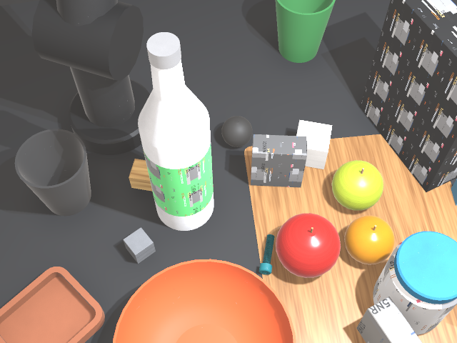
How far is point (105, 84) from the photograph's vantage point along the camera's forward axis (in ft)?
2.456

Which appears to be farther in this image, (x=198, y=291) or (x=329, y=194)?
(x=329, y=194)

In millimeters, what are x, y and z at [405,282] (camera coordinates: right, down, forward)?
(182, 114, 619)

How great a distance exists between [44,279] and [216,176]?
257 mm

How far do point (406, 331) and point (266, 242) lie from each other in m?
0.202

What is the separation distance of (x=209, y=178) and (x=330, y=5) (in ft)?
1.033

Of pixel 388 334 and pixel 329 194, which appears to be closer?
pixel 388 334

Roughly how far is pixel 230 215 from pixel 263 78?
23.9 centimetres

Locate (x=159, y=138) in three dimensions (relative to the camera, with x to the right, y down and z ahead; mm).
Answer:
(-70, -34, 613)

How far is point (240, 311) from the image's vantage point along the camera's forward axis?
70.6cm

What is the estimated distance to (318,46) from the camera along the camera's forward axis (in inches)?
36.02

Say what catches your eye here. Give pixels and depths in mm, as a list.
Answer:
- block (139, 245): 737 mm
- bolt (267, 256): 743 mm

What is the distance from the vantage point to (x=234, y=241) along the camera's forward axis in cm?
76.9

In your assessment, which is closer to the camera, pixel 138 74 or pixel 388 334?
pixel 388 334

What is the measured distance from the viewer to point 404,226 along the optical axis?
0.777m

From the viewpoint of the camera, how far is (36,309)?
0.719 m

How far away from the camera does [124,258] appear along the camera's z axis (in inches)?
29.80

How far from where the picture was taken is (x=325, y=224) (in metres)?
0.706
